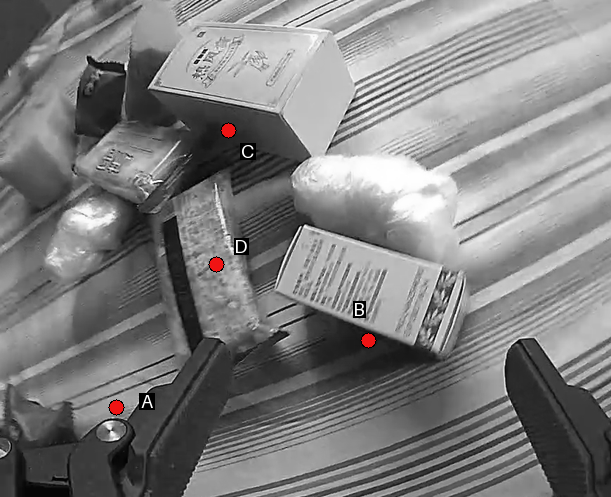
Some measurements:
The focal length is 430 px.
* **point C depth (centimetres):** 22.2
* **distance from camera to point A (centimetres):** 22.3
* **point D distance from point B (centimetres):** 7.6
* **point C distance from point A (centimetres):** 16.9
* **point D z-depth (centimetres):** 19.6
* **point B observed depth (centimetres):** 18.3
